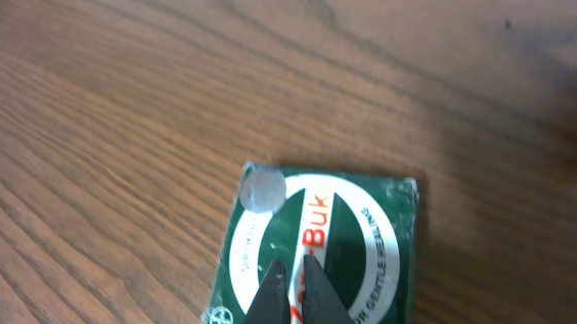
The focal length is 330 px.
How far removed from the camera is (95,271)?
14.4 centimetres

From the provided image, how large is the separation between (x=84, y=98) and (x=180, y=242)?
114mm

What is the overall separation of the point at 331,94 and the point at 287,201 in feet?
0.218

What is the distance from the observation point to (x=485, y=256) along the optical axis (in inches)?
4.70

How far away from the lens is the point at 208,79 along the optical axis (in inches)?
7.13

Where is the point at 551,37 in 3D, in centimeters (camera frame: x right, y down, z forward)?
(12.1, -5.7, 15.3)

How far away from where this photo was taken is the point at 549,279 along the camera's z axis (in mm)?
113

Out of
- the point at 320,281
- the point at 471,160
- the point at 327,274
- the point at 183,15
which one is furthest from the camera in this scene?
the point at 183,15

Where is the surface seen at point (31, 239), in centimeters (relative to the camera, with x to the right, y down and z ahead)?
(-12.4, 3.8, 15.7)

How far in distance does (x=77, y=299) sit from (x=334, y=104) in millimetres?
143

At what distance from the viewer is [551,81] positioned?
5.65 inches

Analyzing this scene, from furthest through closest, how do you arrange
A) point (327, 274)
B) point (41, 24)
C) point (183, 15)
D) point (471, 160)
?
point (41, 24), point (183, 15), point (471, 160), point (327, 274)

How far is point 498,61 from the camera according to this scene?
0.152 m

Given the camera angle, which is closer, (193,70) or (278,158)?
(278,158)

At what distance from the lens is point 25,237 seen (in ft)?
0.520

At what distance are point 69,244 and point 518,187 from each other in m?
0.195

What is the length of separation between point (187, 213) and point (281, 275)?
81mm

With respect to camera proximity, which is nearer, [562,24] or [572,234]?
[572,234]

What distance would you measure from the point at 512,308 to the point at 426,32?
0.420ft

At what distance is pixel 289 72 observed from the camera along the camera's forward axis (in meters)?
0.173

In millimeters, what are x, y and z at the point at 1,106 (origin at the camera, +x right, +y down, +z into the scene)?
(-178, -34, 203)

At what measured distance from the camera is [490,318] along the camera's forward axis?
0.111 meters

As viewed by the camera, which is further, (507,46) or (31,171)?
(31,171)
